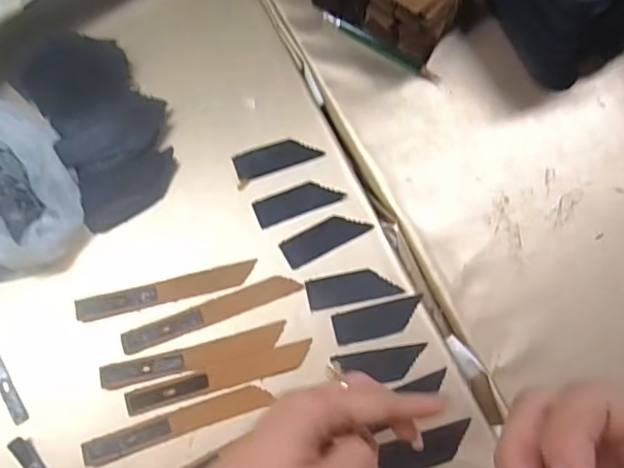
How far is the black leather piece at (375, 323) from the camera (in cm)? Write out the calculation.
Opposite edges: (332, 325), (419, 303)
Actual size ≈ 6.2 cm
Size in pixels = √((419 − 332)² + (325 − 303)²) = 90 px
Focal length ≈ 550 px
Depth = focal length × actual size / size in pixels = 550 × 6.2 / 90 = 37.9 cm
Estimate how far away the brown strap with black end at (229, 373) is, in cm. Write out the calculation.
Opposite edges: (125, 405), (308, 352)
Actual size ≈ 13.0 cm
Size in pixels = √((308 − 125)² + (405 − 352)²) = 191 px
Depth = focal length × actual size / size in pixels = 550 × 13.0 / 191 = 37.4 cm
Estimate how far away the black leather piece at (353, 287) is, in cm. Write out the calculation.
Opposite edges: (309, 307), (402, 288)
Actual size ≈ 6.8 cm
Size in pixels = √((402 − 309)² + (307 − 288)²) = 95 px
Depth = focal length × actual size / size in pixels = 550 × 6.8 / 95 = 39.4 cm
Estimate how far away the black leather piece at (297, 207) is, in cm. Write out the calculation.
Opposite edges: (258, 223), (341, 192)
Actual size ≈ 6.6 cm
Size in pixels = √((341 − 258)² + (223 − 192)²) = 89 px
Depth = focal length × actual size / size in pixels = 550 × 6.6 / 89 = 40.8 cm
